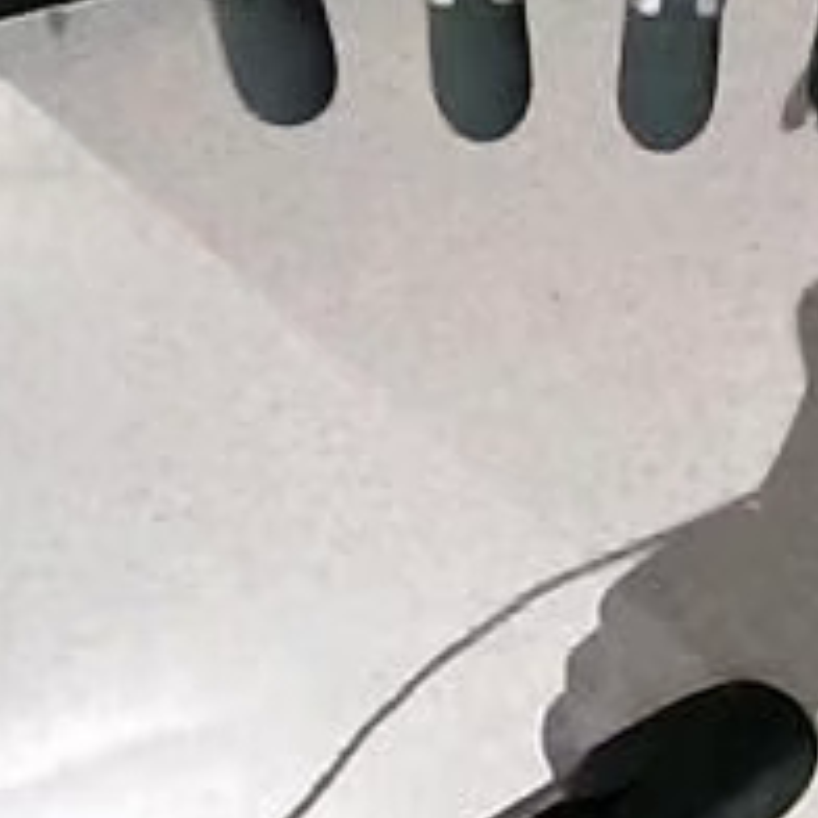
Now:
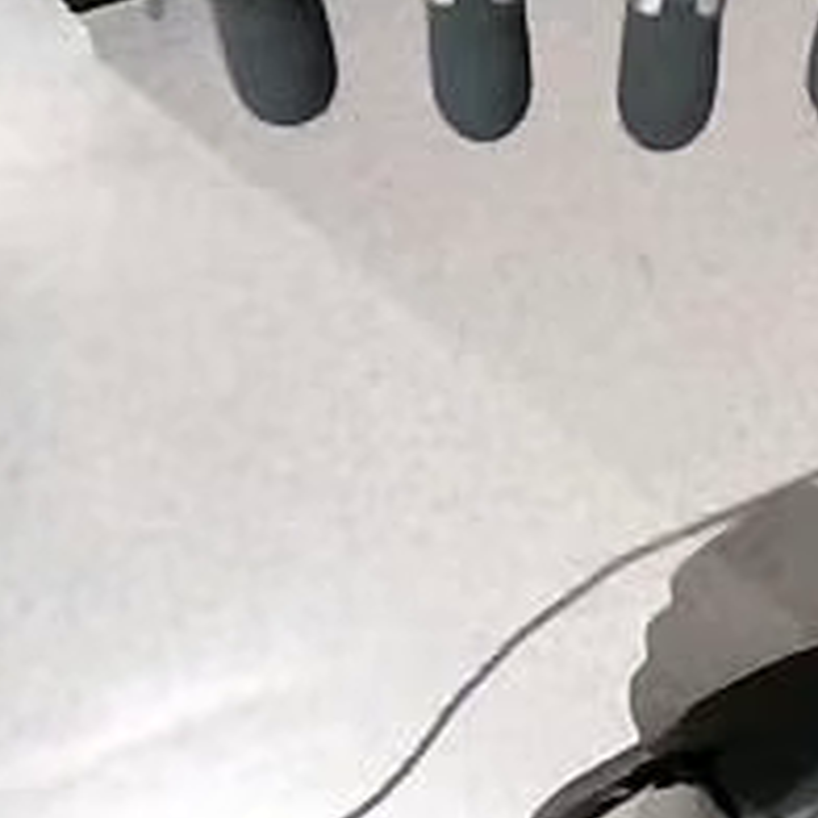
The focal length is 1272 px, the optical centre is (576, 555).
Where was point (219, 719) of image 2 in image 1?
[106, 759]
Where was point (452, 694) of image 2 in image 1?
[350, 734]
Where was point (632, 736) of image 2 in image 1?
[541, 776]
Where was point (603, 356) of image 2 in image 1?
[510, 391]
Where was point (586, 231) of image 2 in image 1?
[494, 264]
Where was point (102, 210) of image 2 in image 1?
out of view
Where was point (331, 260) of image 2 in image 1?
[233, 287]
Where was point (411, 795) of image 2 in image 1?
out of view
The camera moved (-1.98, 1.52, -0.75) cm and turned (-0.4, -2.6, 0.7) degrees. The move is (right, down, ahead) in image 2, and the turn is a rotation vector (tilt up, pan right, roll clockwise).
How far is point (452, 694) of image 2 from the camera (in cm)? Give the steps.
Match in image 1: (350, 734)
Lens distortion: small
Without the rotation = (350, 734) rotated by (0.4, 2.6, -0.7) degrees = (411, 726)
Shift in x = 411 - 452 = -41 px
Pixels from centre = 411 - 576 = -165 px
Depth = (focal length * move right - pixels from centre * move ahead) / shift = (1272 * (-1.98) - (-165) * (-0.75)) / (-41) = (-2518.56 - 123.75) / (-41) = -2642.31 / (-41) = 64.4 cm
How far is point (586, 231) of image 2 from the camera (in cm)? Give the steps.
Match in image 1: (494, 264)
Lens distortion: small
Without the rotation = (494, 264) rotated by (0.4, 2.6, -0.7) degrees = (548, 256)
Shift in x = 548 - 586 = -38 px
Pixels from centre = 548 - 576 = -28 px
Depth = (focal length * move right - pixels from centre * move ahead) / shift = (1272 * (-1.98) - (-28) * (-0.75)) / (-38) = (-2518.56 - 21) / (-38) = -2539.56 / (-38) = 66.8 cm
